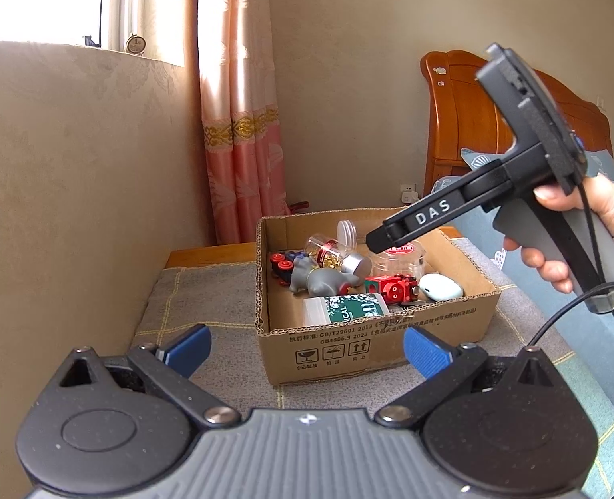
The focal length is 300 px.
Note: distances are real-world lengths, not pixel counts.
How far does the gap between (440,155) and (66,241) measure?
4.508 ft

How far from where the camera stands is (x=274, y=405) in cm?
25.5

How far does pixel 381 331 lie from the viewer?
254 mm

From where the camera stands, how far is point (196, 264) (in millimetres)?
475

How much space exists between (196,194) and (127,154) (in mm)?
343

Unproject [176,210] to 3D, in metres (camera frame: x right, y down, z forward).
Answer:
(-0.258, -0.078, 0.548)

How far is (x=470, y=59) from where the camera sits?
3.566ft

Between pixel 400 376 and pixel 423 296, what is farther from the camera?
pixel 423 296

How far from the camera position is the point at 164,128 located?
18.90 inches

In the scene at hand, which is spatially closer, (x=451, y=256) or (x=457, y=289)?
(x=457, y=289)

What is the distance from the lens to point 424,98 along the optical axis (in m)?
1.25

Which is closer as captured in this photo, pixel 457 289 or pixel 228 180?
pixel 457 289

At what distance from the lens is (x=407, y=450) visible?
4.7cm

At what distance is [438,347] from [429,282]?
26.2 centimetres

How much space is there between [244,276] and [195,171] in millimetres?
384

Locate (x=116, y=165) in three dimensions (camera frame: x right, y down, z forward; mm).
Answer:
(-243, -109, 315)

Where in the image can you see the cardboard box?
(271, 268)

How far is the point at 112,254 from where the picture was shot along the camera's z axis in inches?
11.96

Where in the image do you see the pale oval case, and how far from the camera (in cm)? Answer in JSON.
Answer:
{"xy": [441, 287], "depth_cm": 33.3}
